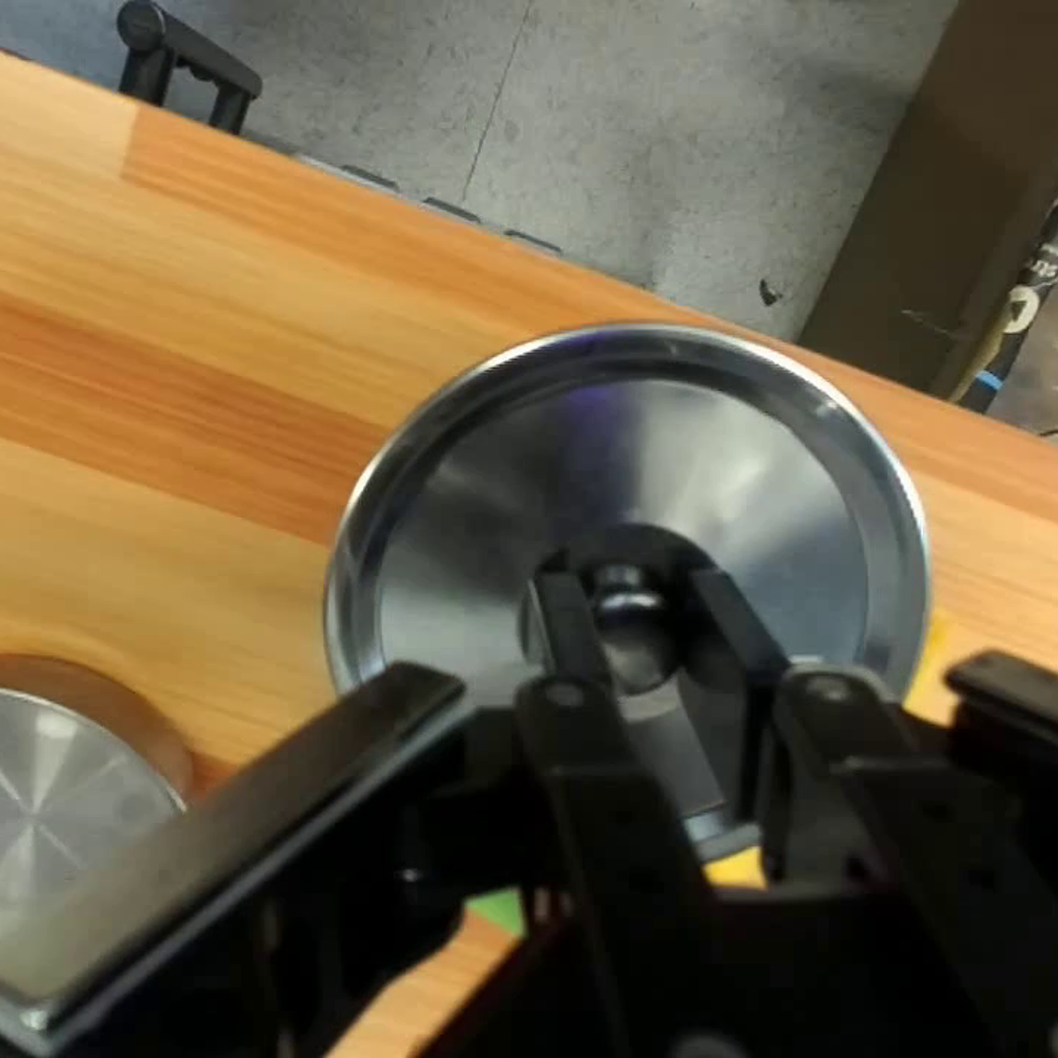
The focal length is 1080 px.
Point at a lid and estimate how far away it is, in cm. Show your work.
Location: (663, 428)
Edges: (349, 506), (921, 509)
Span in the image = sqrt((921 - 349)**2 + (509 - 506)**2) = 572 px
True span ~ 9.3 cm
Distance from the camera = focal length * true span / span in the image = 1080 * 9.3 / 572 = 17.6 cm
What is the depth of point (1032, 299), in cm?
44.5
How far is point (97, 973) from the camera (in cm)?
8.4
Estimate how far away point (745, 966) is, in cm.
8.0
